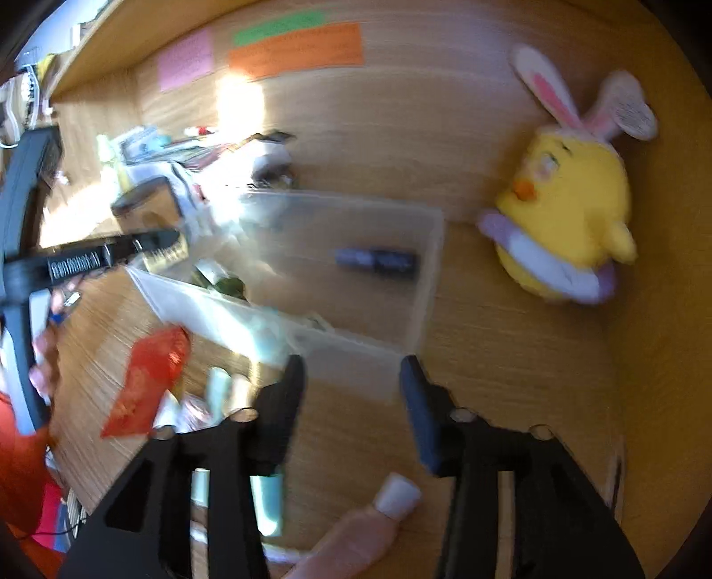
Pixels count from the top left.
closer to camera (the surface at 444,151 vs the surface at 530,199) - The surface at 530,199.
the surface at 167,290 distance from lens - 0.19 m.
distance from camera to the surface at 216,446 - 0.06 m.
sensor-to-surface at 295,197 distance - 0.27 m.
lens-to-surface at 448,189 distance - 0.33 m.
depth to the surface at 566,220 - 0.17 m.
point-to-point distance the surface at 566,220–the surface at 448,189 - 0.19 m.
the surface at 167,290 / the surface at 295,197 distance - 0.16 m.
